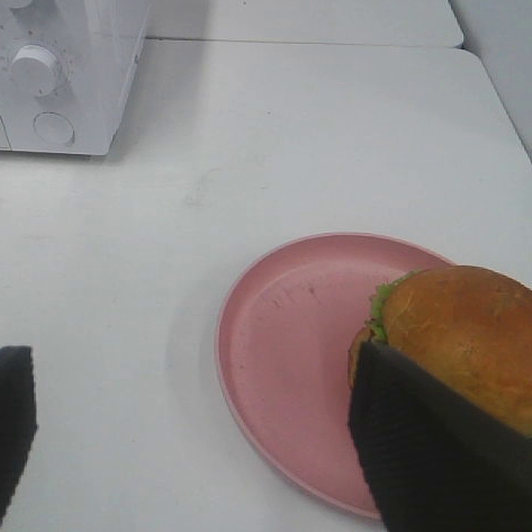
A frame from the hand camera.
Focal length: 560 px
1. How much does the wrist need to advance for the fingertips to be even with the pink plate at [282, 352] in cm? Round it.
24 centimeters.
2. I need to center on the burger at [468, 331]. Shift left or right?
Right.
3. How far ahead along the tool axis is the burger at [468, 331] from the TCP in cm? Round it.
16 centimeters.
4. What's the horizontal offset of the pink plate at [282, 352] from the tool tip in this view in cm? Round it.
Right by 7 centimeters.
